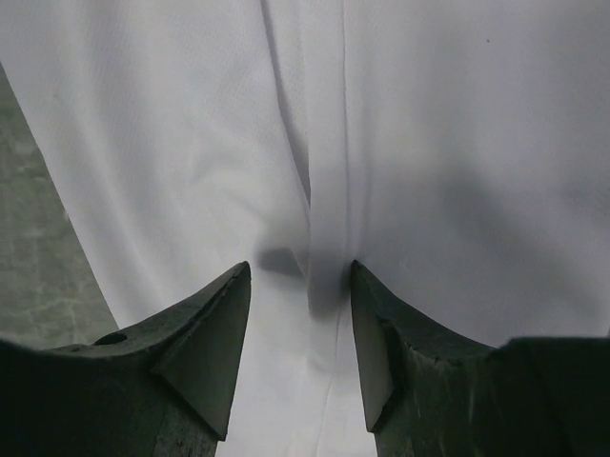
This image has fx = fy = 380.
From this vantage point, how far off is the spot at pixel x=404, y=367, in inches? about 2.5 inches
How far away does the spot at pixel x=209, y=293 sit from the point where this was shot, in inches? about 4.3 inches
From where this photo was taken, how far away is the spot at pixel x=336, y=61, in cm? about 12.0 centimetres
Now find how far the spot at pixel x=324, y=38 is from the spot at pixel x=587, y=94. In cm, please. about 7.9 centimetres
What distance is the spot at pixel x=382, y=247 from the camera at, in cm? about 14.3 centimetres
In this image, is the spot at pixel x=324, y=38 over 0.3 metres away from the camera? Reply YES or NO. NO
